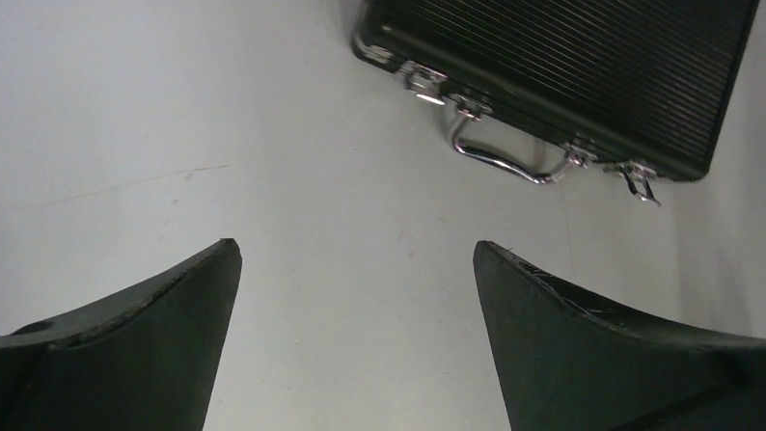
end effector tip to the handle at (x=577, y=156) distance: 26.3 centimetres.
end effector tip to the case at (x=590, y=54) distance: 24.8 centimetres.
